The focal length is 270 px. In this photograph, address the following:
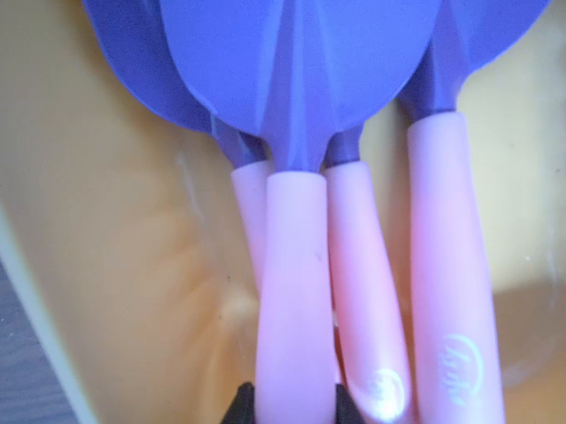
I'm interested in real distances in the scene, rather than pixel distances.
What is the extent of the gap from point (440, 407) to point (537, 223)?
7.5cm

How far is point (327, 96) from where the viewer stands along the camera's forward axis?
0.268ft

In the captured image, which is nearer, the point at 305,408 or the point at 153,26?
the point at 305,408

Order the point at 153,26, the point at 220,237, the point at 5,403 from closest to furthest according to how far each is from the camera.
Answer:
the point at 153,26 < the point at 220,237 < the point at 5,403

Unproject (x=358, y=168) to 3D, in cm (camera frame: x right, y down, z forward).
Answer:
(2.6, -1.4, 9.4)

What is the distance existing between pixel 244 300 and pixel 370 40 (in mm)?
102

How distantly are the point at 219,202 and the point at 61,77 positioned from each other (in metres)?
0.06

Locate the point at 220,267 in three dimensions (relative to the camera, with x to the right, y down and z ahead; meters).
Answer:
(-0.027, 0.023, 0.118)

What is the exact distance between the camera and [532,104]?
0.10 m

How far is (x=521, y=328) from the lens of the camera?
0.11 meters

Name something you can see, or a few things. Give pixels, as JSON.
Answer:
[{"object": "yellow box", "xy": [76, 205]}]

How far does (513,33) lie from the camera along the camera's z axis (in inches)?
3.30

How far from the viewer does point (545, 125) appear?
96 mm

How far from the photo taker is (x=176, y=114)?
91mm

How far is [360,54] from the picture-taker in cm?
8.0

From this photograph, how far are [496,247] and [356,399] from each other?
78 mm

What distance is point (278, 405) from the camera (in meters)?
0.07

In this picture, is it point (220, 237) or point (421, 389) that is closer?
point (421, 389)
